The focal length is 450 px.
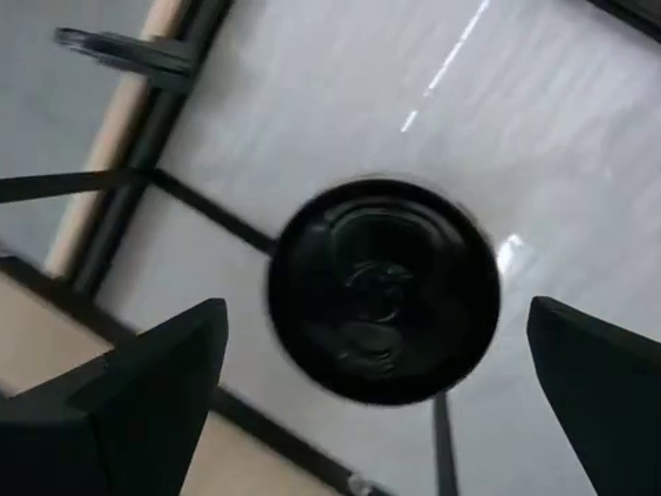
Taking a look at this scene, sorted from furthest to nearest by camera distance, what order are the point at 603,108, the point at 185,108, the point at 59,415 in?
the point at 185,108 > the point at 603,108 > the point at 59,415

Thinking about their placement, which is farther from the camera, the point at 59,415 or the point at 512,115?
the point at 512,115

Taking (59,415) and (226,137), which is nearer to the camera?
(59,415)

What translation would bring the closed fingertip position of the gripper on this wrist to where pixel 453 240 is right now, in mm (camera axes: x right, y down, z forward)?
(19, -20, 10)

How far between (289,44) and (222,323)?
0.216 m

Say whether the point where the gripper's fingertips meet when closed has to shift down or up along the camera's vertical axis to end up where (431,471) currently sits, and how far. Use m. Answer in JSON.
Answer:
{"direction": "down", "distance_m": 0.133}

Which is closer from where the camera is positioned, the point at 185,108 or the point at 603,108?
the point at 603,108

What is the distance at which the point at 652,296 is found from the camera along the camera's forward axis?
0.840 ft

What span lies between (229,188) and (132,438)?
239mm

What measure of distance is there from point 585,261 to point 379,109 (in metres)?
0.153

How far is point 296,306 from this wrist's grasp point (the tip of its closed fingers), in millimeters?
36

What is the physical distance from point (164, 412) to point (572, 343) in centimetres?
7.8

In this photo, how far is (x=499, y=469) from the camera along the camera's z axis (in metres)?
0.285

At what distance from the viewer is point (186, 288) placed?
314mm

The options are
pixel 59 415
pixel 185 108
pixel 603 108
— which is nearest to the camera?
pixel 59 415

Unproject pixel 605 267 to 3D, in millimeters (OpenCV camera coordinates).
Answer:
(164, 12, 259)

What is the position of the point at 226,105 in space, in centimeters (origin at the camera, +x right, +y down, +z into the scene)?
(-6.6, -9.0, 28.5)

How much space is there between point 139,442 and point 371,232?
0.248 feet

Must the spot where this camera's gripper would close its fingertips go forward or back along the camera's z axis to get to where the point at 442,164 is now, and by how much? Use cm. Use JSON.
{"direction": "forward", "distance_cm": 15.8}

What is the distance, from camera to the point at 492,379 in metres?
0.282

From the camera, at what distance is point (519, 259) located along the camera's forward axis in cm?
26.7

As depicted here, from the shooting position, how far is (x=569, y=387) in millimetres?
88

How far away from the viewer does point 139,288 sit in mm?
321

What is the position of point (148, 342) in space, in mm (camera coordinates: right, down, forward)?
(-33, 17, 81)

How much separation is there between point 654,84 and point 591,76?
0.033 m

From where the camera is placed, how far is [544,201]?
25.9 centimetres

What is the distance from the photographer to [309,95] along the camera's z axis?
275 millimetres
